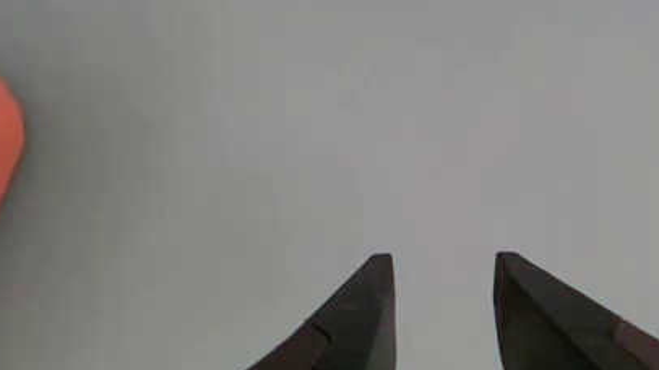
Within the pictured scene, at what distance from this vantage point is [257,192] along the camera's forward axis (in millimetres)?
238

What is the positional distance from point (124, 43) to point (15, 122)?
2.09 inches

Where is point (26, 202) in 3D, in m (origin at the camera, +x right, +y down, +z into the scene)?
(-0.124, 0.007, 0.231)

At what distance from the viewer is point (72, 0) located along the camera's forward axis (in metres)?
0.23

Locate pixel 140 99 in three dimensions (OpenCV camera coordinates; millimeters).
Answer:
(-79, -36, 234)

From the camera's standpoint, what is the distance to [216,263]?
23.7cm

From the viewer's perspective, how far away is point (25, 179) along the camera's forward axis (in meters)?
0.23

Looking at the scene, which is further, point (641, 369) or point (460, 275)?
point (460, 275)

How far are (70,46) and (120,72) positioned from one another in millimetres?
22

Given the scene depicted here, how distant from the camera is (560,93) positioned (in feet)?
0.81

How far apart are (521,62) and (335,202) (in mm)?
113

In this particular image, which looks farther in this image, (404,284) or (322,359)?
(404,284)

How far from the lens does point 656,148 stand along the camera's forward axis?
252 millimetres

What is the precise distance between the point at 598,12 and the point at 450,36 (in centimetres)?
7.9

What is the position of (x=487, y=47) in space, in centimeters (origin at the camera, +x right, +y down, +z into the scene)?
(7.6, -6.6, 24.6)

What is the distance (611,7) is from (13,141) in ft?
0.89

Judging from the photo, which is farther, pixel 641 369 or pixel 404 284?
pixel 404 284

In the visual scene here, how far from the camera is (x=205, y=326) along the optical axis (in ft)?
0.78

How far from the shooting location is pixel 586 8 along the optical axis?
250 millimetres

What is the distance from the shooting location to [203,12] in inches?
9.31

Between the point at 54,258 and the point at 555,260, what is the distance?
227 millimetres
